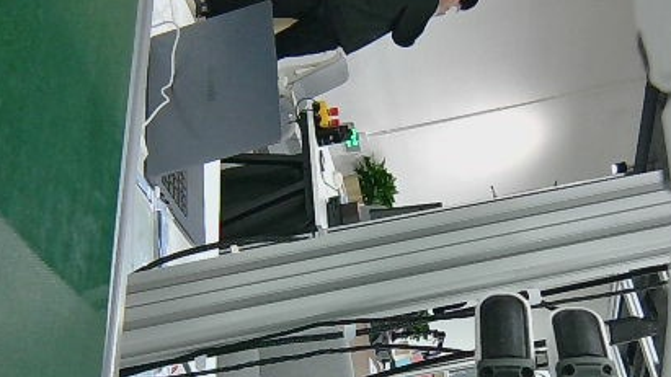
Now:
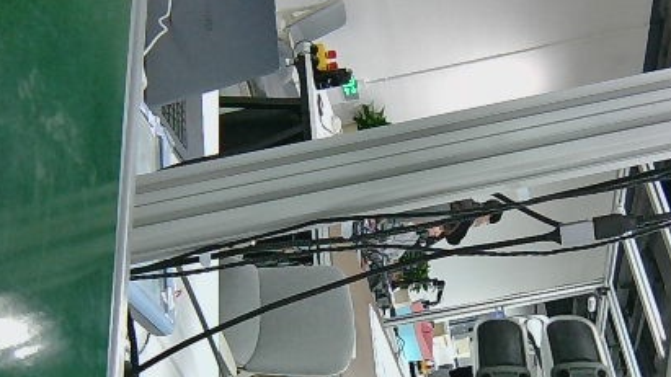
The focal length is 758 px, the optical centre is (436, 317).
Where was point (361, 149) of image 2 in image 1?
[366, 248]
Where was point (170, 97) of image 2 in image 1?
[171, 166]
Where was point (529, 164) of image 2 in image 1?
[539, 265]
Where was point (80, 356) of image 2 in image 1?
out of view
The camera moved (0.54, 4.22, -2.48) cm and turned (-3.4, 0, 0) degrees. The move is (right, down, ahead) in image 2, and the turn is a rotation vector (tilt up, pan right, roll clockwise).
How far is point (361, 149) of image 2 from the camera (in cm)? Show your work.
In image 1: (366, 248)
Lens distortion: small
Without the rotation = (366, 248) rotated by (3.4, 0, 0) degrees = (365, 202)
Parallax in y = 202 - 149 = 53 px
Pixels from centre = 202 - 317 = -115 px
Depth = (focal length * move down - pixels from centre * move ahead) / parallax = (758 * 4.22 - (-115) * (-2.48)) / 53 = (3198.76 - 285.2) / 53 = 2913.56 / 53 = 55.0 cm
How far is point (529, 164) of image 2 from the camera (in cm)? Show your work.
In image 1: (539, 265)
Lens distortion: small
Without the rotation = (539, 265) rotated by (3.4, 0, 0) degrees = (540, 220)
Parallax in y = 220 - 164 = 56 px
Pixels from centre = 220 - 317 = -97 px
Depth = (focal length * move down - pixels from centre * move ahead) / parallax = (758 * 4.22 - (-97) * (-2.48)) / 56 = (3198.76 - 240.56) / 56 = 2958.2 / 56 = 52.8 cm
